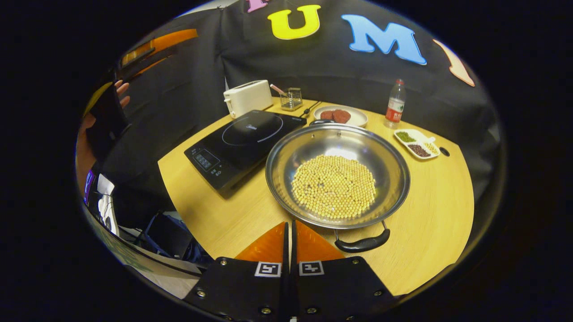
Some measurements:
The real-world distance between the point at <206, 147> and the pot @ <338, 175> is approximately 357 mm.
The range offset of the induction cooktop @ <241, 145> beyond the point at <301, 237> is 246 mm.
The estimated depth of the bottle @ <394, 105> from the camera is 360 mm.
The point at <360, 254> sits 170 mm from the camera.
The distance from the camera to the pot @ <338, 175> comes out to 288 mm.
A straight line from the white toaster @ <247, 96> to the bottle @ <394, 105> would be 583 mm long.
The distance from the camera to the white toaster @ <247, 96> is 535 mm.
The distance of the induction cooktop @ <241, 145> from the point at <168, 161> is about 381 mm.
